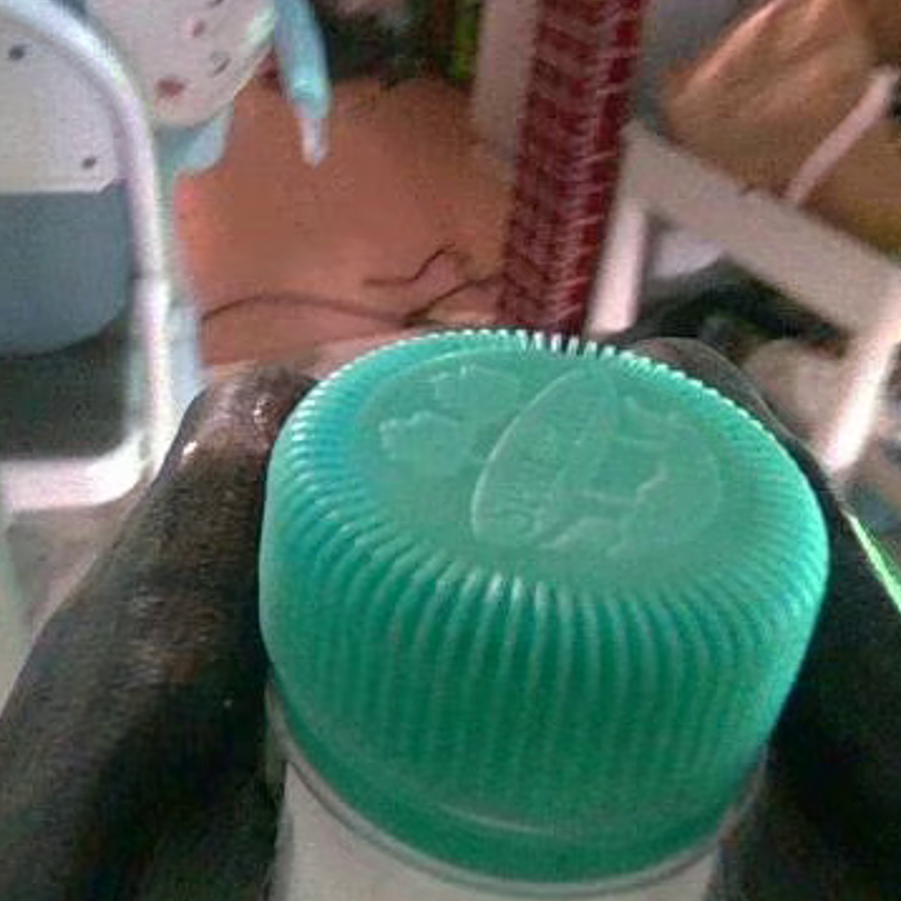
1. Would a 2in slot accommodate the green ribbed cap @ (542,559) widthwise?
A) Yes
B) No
A
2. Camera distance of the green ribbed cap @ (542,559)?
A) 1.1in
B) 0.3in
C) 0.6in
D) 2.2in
D
